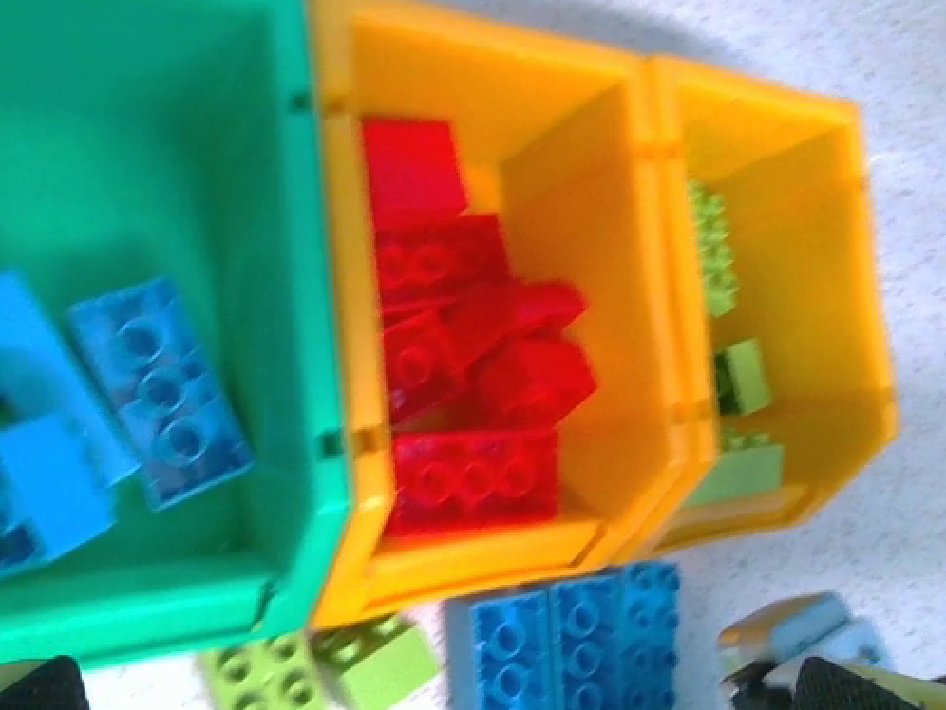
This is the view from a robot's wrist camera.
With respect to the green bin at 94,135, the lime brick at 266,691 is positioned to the right in the frame.
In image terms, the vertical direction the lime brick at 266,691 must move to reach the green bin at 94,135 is up.
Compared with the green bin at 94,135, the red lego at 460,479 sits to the right in the photo.
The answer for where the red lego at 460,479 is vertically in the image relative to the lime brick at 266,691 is up.
